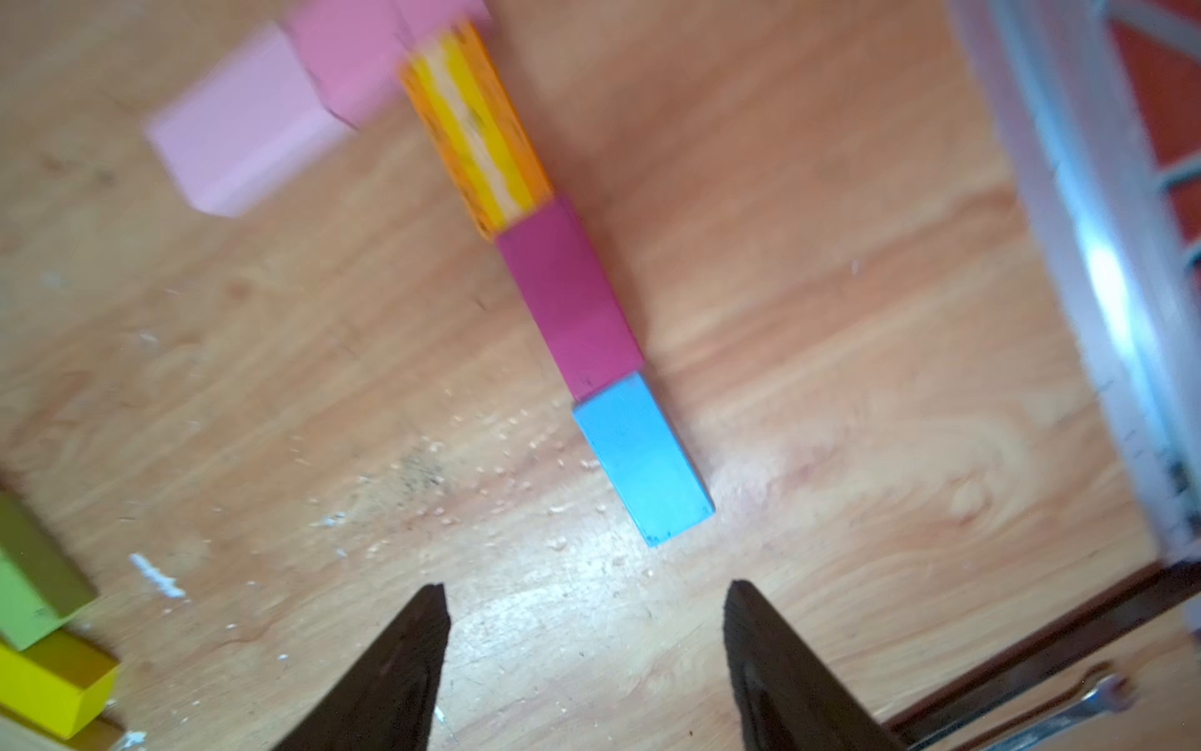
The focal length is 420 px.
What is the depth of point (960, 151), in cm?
14.4
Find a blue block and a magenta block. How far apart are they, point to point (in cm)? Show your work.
Blue block: at (627, 431), depth ≈ 15.0 cm
Magenta block: at (544, 246), depth ≈ 14.1 cm
Offset in the image plane ≈ 6.5 cm
Depth offset = 15.0 - 14.1 = 0.9 cm
Distance = √(offset in the image plane² + depth offset²) = √(6.5² + 0.9²) = 6.6 cm
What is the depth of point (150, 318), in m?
0.171
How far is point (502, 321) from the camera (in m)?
0.162
